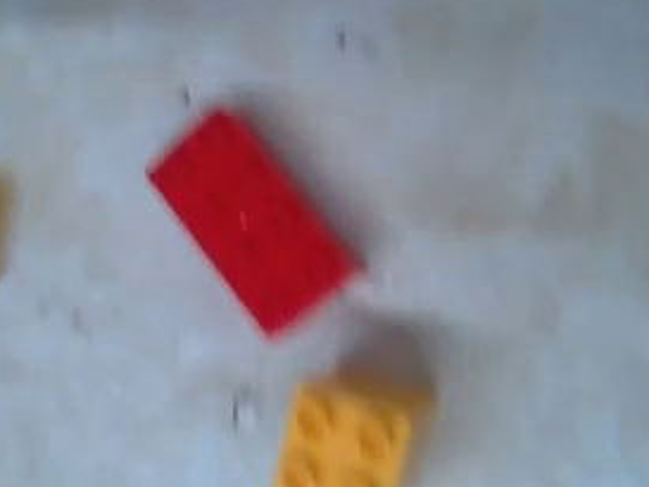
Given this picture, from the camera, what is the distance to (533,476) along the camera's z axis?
0.862 ft

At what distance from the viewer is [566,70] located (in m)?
0.260

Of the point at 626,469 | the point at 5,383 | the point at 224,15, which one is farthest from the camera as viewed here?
the point at 5,383

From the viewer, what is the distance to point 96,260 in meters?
0.301

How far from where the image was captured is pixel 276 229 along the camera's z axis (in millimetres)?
264

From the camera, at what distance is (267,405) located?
0.933 ft

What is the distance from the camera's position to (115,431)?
299 millimetres

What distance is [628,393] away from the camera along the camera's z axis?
256 millimetres

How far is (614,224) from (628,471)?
67 millimetres

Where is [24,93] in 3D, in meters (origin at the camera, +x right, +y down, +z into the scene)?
(-0.101, -0.050, 0.308)

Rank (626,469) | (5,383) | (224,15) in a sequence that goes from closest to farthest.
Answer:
1. (626,469)
2. (224,15)
3. (5,383)

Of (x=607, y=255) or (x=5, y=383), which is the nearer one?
(x=607, y=255)

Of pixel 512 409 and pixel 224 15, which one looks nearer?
pixel 512 409

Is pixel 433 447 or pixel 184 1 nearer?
pixel 433 447

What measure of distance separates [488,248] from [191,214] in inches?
3.36

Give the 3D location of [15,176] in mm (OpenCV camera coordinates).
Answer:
(-104, -22, 309)

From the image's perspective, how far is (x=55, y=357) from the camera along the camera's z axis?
30.5cm

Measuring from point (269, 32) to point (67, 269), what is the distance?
10.1cm

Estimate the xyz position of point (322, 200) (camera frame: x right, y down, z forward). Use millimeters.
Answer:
(-1, -13, 280)

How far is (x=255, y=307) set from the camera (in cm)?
26.5

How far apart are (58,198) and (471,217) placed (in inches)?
5.31

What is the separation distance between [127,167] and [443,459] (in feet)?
0.436

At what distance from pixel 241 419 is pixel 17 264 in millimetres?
93
